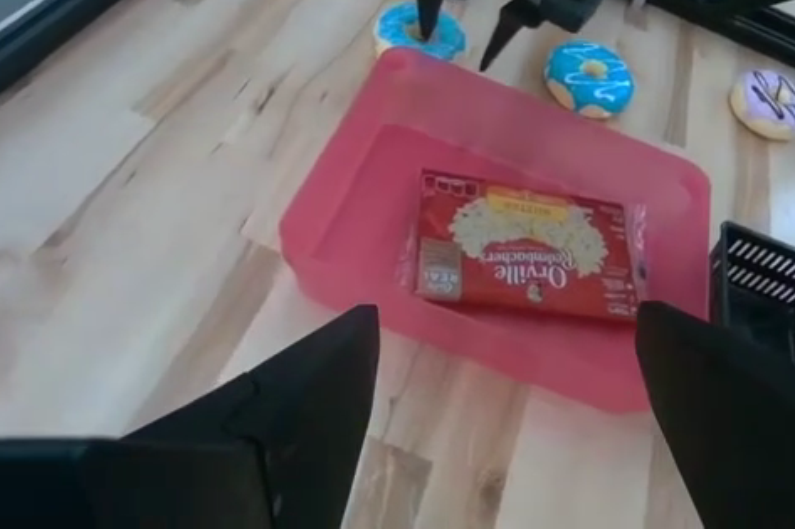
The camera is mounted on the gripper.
how far do my fingers have to go to hit the blue-iced donut at x=587, y=74, each way
A. right: 10 cm, down: 2 cm and forward: 41 cm B. left: 10 cm, down: 2 cm and forward: 41 cm C. left: 10 cm, up: 2 cm and forward: 41 cm D. right: 10 cm, up: 2 cm and forward: 41 cm
Answer: D
In this wrist-cam shot, is the red popcorn packet at x=520, y=249 on the left or the right side of the fingers?
A. left B. right
Answer: B
Robot self-check: advance 20 cm in gripper direction; still short of the pink bin at x=434, y=118?
A. No B. Yes
Answer: B
